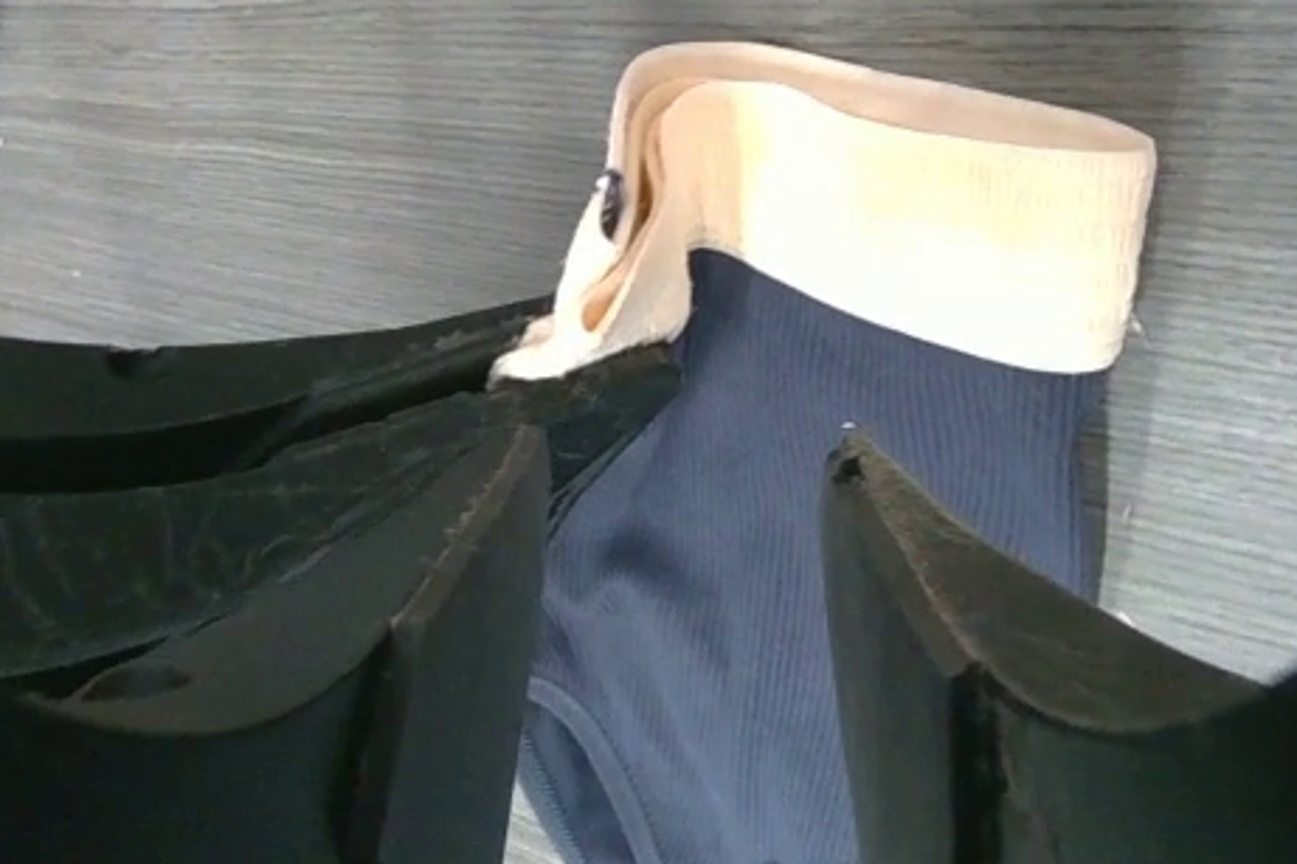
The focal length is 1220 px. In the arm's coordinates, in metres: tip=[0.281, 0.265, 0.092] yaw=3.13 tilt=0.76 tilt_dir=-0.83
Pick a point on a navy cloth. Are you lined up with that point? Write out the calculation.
Navy cloth: at (685, 761)
Where the gripper would land if lowered vertically: (887, 315)
Error right in the picture: about -0.052 m
Error up in the picture: about -0.126 m
Picture right, in the arm's axes = (cos(yaw), sin(yaw)) = (cos(3.13), sin(3.13)) = (-1.000, 0.012)
Picture up, in the arm's axes = (-sin(yaw), cos(yaw)) = (-0.012, -1.000)
Move = error right * picture right + error up * picture up = -0.052 * (-1.000, 0.012) + (-0.126) * (-0.012, -1.000) = (0.054, 0.125) m
Target = tip + move = (0.281, 0.265) + (0.054, 0.125) = (0.335, 0.390) m
Distance to move = sqrt(0.054^2 + 0.125^2) = 0.136 m
Lined up (within 0.02 m)? 0.136 >= 0.02, so no
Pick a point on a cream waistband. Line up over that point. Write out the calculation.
Cream waistband: at (935, 201)
Where the gripper would land if lowered vertically: (887, 315)
Error right in the picture: about 0.007 m
Error up in the picture: about 0.020 m
Picture right, in the arm's axes = (cos(yaw), sin(yaw)) = (cos(3.13), sin(3.13)) = (-1.000, 0.012)
Picture up, in the arm's axes = (-sin(yaw), cos(yaw)) = (-0.012, -1.000)
Move = error right * picture right + error up * picture up = 0.007 * (-1.000, 0.012) + 0.020 * (-0.012, -1.000) = (-0.007, -0.020) m
Target = tip + move = (0.281, 0.265) + (-0.007, -0.020) = (0.274, 0.245) m
Distance to move = sqrt((-0.007)^2 + (-0.020)^2) = 0.021 m
Lined up before the move (within 0.02 m)? 0.021 >= 0.02, so no
